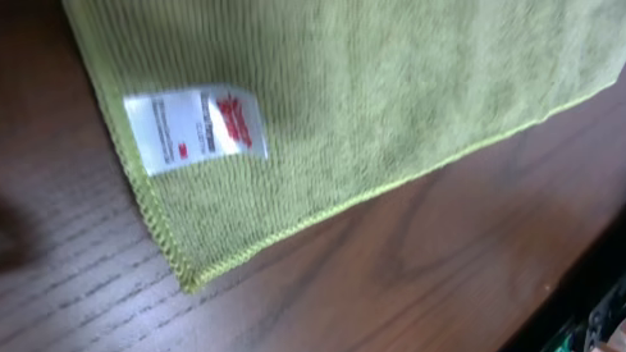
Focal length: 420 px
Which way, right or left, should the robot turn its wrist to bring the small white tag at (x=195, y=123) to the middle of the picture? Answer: left
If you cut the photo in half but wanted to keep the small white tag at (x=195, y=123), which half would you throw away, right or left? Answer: right
